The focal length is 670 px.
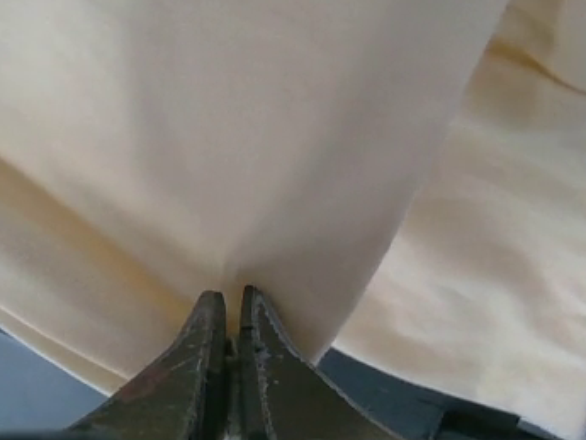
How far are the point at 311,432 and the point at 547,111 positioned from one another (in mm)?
93

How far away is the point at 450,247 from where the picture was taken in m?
0.173

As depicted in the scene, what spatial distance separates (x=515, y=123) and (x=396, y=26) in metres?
0.038

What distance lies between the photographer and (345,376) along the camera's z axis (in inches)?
10.18

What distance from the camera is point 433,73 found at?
0.128 meters

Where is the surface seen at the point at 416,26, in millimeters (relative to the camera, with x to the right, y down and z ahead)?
(22, -35, 121)

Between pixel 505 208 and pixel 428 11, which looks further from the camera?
pixel 505 208

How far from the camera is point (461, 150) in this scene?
15.5 cm

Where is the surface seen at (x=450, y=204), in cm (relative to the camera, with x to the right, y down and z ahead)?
(3.8, -0.4, 16.4)

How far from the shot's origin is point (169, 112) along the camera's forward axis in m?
0.157

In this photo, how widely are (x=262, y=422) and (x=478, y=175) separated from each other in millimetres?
97

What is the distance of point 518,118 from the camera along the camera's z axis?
14.2 centimetres

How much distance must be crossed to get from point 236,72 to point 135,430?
89 millimetres

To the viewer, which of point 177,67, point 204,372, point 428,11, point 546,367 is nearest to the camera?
point 204,372

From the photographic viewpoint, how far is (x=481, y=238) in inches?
6.58

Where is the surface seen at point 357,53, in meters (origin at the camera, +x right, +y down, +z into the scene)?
(0.012, -0.032, 0.127)

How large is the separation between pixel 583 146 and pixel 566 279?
37 mm

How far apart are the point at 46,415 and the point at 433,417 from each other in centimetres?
31.8

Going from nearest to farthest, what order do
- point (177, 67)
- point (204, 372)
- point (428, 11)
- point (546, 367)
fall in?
point (204, 372)
point (428, 11)
point (177, 67)
point (546, 367)

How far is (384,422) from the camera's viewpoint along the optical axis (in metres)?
0.271

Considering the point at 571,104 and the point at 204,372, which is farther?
the point at 571,104

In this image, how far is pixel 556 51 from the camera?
12.9cm
